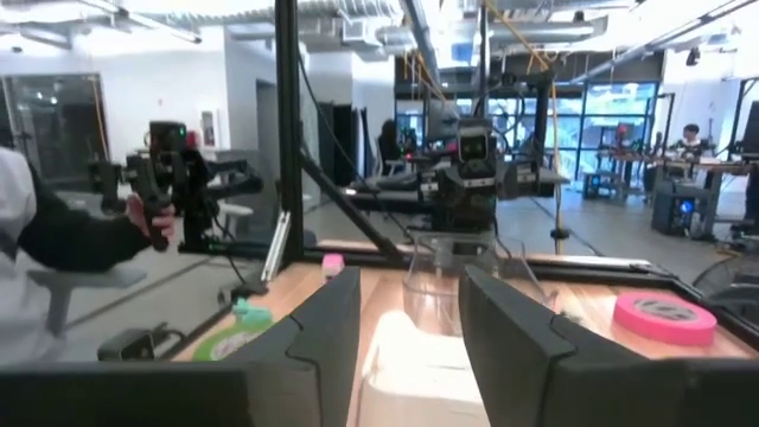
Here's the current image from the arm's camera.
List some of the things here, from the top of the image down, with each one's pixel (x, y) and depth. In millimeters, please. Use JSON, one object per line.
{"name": "black computer tower", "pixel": [592, 182], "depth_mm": 5402}
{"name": "black computer tower", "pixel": [674, 208], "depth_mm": 4517}
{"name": "pink tape roll", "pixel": [663, 318], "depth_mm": 536}

